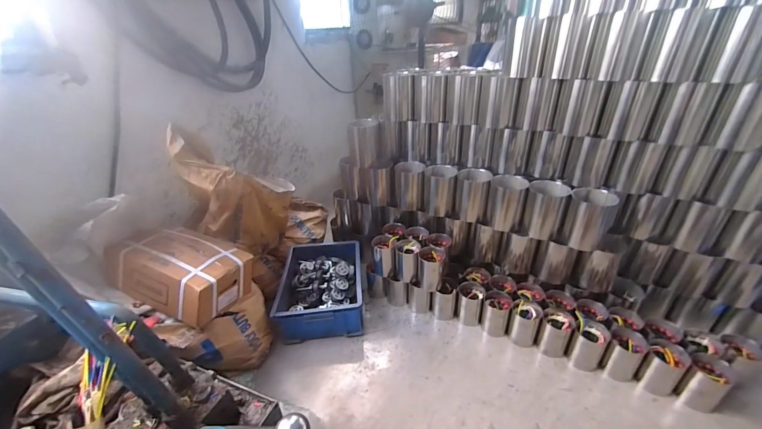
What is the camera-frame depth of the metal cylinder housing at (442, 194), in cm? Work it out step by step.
Edge pixels: (442, 164), (438, 217)
Real size across the view ≈ 20.1 cm
Size in pixels = √((442 - 438)² + (217 - 164)²) = 53 px
Focal length ≈ 320 px
Depth = focal length × real size / size in pixels = 320 × 20.1 / 53 = 121.4 cm
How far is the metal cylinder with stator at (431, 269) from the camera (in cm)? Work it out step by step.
Edge pixels: (433, 246), (426, 290)
Real size across the view ≈ 15.7 cm
Size in pixels = √((433 - 426)² + (290 - 246)²) = 45 px
Depth = focal length × real size / size in pixels = 320 × 15.7 / 45 = 111.6 cm
